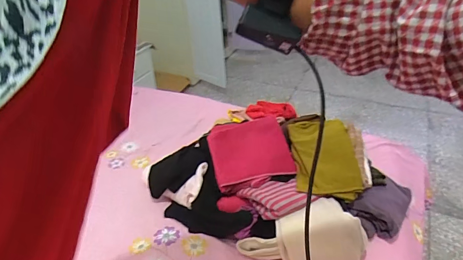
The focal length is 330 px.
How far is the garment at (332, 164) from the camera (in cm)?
96.3
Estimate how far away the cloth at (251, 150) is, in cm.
99.2
